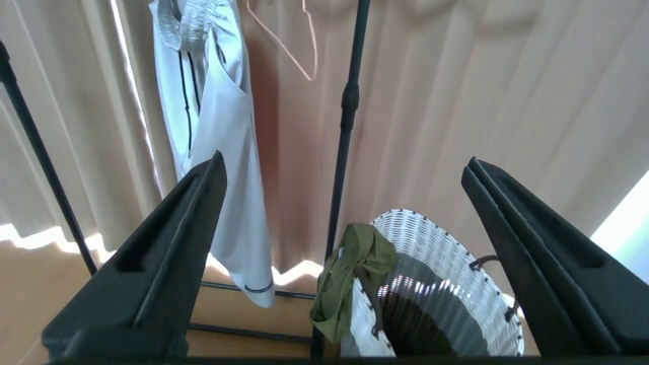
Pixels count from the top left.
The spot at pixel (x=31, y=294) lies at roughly 106.9cm from the camera.
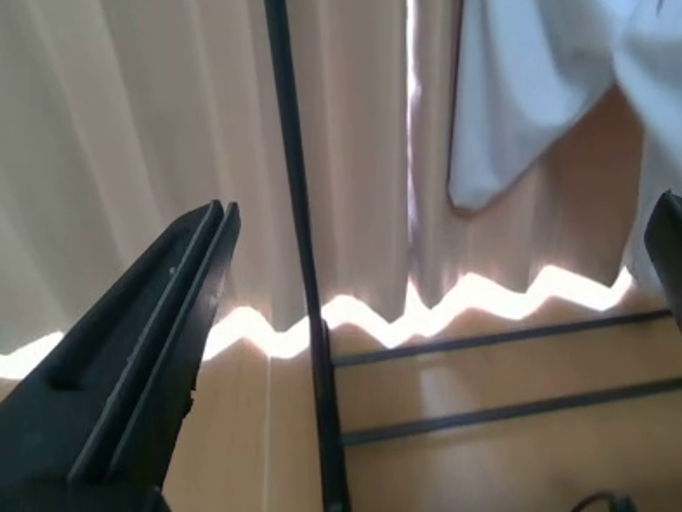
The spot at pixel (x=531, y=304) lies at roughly 108.6cm from the camera.
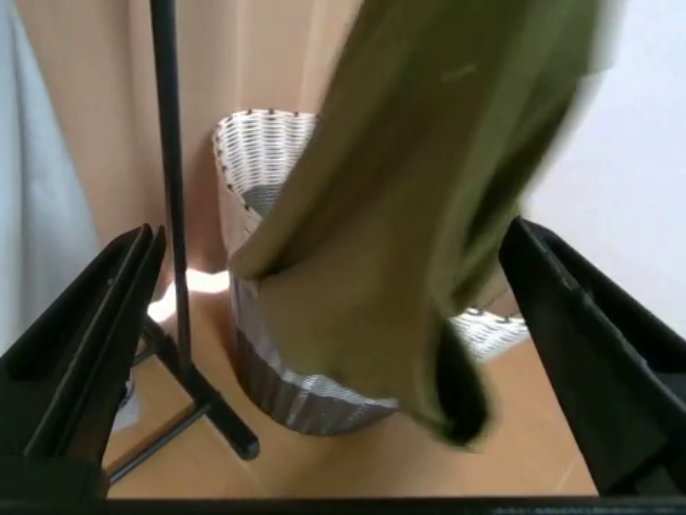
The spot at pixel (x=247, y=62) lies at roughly 73.3cm from the camera.
